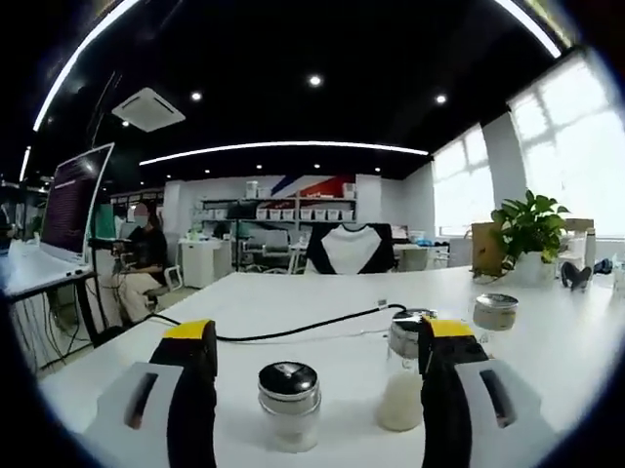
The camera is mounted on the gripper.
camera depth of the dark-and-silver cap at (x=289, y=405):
0.097m
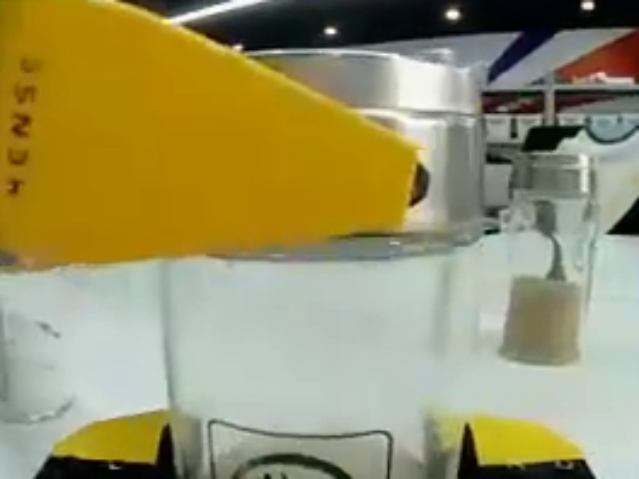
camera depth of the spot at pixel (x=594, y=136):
1.112m
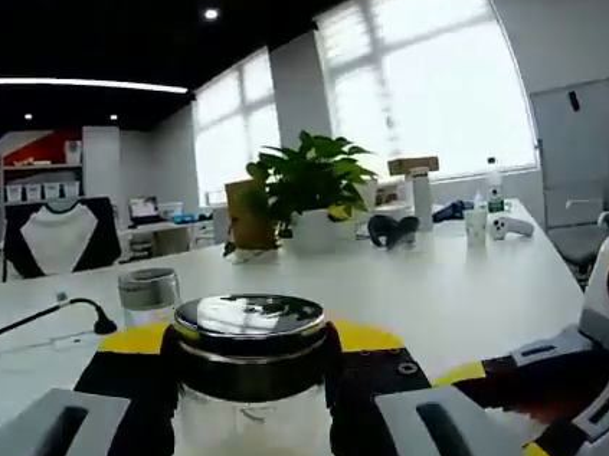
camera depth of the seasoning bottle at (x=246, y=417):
0.080m
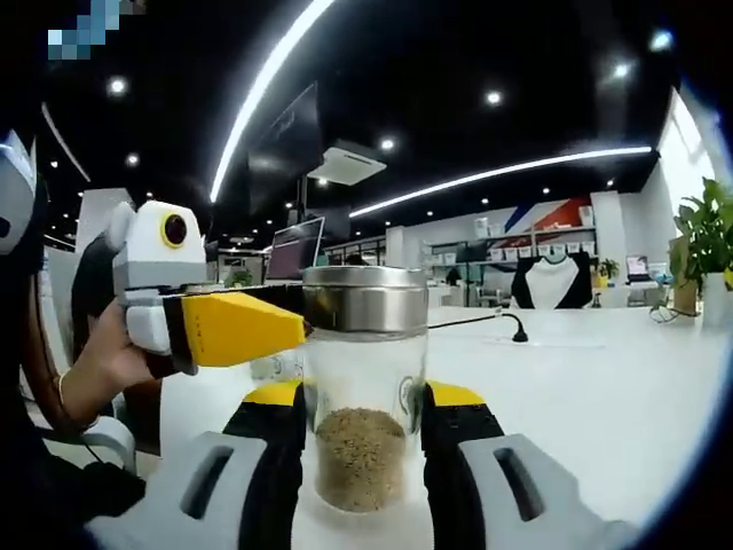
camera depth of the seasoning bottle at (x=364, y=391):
0.077m
